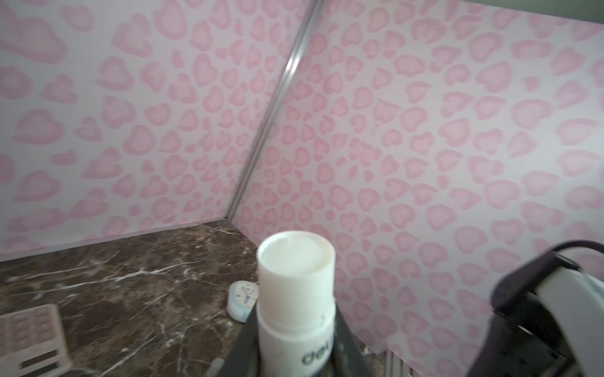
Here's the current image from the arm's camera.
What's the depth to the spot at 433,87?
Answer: Depth: 61.4 cm.
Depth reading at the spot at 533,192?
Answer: It's about 52.1 cm away.
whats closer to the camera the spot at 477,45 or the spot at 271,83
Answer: The spot at 477,45, I think.
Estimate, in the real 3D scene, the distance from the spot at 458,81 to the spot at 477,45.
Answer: It comes to 9.0 cm.
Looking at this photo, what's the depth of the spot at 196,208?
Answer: It's about 76.5 cm away.
